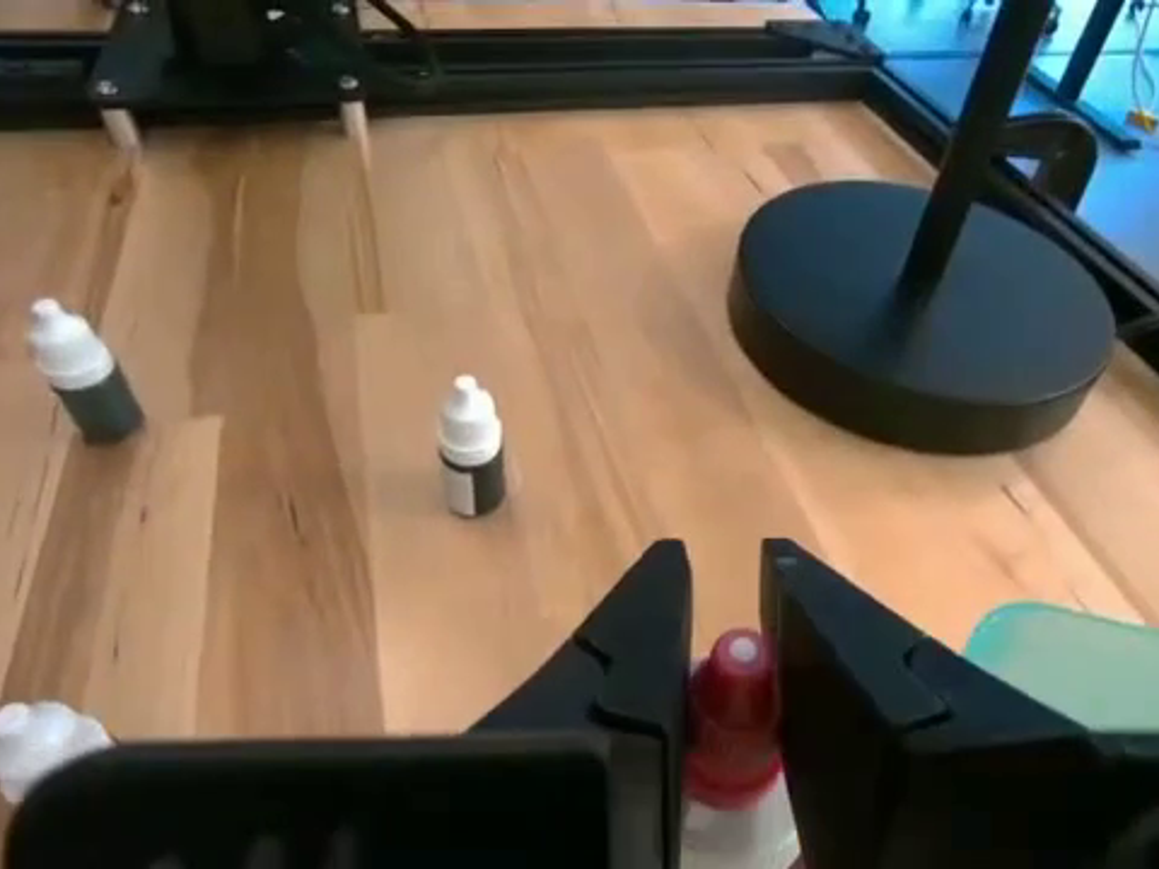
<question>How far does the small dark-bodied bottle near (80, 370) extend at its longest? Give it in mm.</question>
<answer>47</answer>
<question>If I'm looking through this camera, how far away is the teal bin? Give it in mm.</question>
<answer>150</answer>
